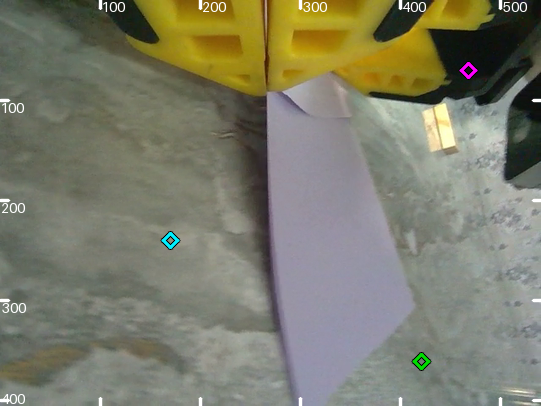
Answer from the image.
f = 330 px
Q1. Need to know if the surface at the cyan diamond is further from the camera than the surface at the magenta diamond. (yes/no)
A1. no

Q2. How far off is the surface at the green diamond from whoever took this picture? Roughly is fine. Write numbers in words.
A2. nineteen centimetres

